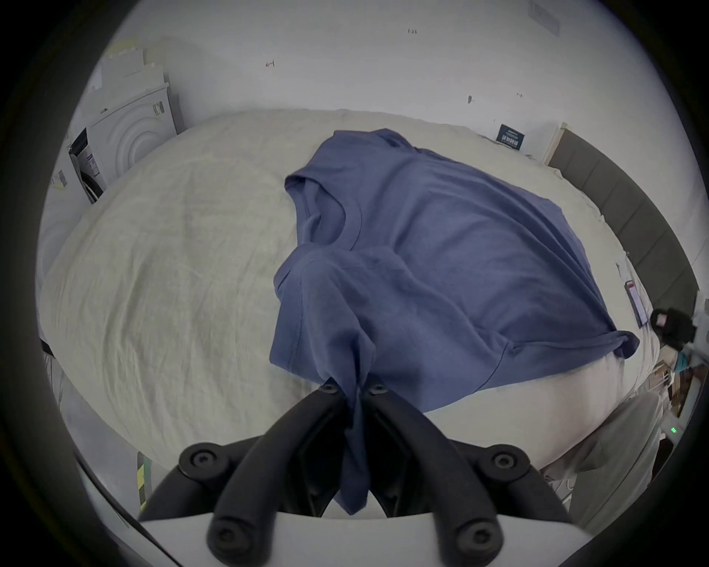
Operator: Estimate the camera's range to the spot at column 197, row 208. [inches] Round it. Leave out the unit.
Robot: 10
Operator: Tell me the distance from the camera to the spot at column 296, row 225. [inches] Round it. Leave out the unit.
Robot: 9
Operator: Tell me the distance from the camera to the spot at column 402, row 143. [inches] Round it. Leave out the unit.
Robot: 15
Operator: Figure out whether the spot at column 293, row 401 or the spot at column 349, row 447 is nearer the camera.
Robot: spot at column 349, row 447
Operator: So how far is the spot at column 197, row 208 from the spot at column 402, row 143? [inches] Round it. Leave out the unit.
Robot: 16
